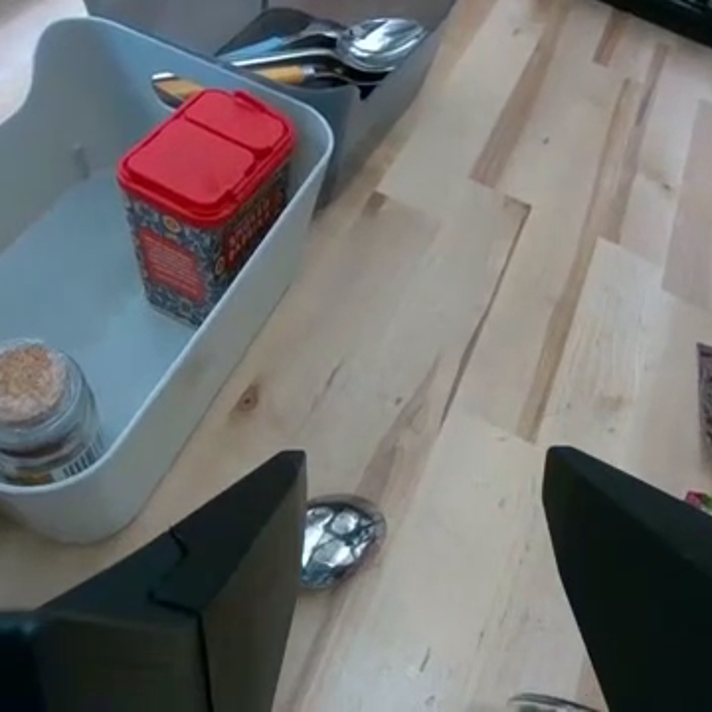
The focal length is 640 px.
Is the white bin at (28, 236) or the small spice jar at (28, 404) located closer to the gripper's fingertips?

The small spice jar.

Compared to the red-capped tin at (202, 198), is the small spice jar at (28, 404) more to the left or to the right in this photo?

Left.

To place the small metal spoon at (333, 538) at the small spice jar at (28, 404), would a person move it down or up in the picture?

Up.

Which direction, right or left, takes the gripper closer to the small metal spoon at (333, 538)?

Left.

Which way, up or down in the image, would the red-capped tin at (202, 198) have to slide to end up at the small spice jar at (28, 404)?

Down.

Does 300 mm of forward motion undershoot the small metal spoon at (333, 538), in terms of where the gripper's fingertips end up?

No.

